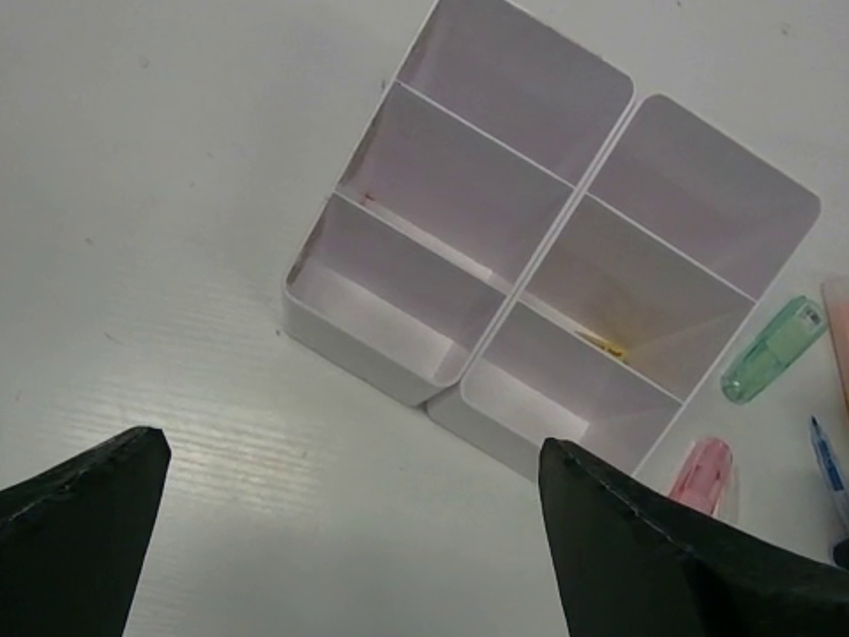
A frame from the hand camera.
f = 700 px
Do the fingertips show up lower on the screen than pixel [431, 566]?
no
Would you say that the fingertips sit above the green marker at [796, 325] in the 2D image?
no
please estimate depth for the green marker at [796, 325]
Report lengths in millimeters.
425 millimetres
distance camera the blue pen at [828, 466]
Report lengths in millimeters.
421 millimetres
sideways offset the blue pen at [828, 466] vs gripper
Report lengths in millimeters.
282 millimetres to the right
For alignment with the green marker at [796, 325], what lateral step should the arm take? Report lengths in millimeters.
264 millimetres to the right
